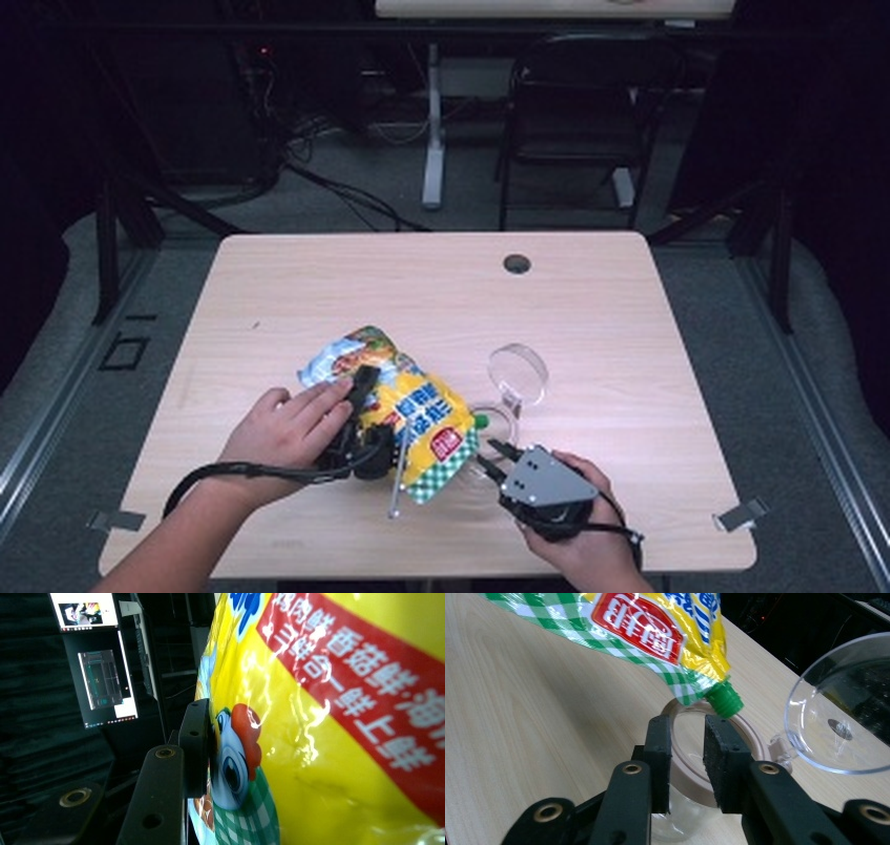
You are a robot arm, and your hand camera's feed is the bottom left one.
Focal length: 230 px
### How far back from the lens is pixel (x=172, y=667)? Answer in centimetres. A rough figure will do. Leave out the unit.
199

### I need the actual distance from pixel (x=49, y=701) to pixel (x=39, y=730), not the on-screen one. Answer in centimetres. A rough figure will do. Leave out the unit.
26

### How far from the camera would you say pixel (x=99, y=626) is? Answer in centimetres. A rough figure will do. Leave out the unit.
152

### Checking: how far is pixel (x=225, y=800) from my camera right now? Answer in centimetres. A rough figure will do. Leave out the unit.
9

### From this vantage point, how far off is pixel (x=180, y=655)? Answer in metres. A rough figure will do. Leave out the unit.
2.00

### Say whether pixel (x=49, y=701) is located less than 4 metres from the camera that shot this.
yes

